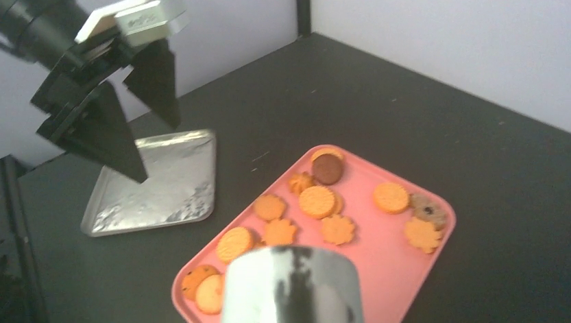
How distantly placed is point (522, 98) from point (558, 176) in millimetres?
166

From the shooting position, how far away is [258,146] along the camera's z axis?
1.641 ft

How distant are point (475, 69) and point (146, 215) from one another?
0.610m

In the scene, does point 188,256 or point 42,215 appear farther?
point 42,215

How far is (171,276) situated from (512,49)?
24.16 inches

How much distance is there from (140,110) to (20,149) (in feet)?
0.741

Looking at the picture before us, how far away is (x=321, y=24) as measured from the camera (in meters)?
0.779

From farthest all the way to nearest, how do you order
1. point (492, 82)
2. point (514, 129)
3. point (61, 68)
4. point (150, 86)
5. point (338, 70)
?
1. point (338, 70)
2. point (492, 82)
3. point (514, 129)
4. point (150, 86)
5. point (61, 68)

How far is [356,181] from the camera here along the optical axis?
426mm

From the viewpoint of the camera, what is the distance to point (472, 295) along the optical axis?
1.026 feet

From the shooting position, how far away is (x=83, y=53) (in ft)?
0.661

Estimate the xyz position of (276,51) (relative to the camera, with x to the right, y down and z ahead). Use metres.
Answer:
(-0.022, -0.270, 0.729)

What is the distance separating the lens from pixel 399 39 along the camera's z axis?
0.629 meters

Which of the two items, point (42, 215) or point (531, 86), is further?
point (531, 86)

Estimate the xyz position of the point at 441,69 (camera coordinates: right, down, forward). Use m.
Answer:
(0.311, -0.183, 0.590)

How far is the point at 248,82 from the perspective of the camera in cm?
64.3

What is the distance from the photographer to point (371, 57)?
2.204ft

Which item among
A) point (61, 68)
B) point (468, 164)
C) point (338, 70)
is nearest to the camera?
point (61, 68)

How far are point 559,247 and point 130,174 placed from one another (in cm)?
46.4

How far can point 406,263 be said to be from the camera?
0.338 meters

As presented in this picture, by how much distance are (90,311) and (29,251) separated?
0.145m

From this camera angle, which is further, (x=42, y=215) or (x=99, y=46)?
(x=42, y=215)

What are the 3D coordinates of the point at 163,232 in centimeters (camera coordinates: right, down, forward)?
(-16.5, 9.6, 39.8)
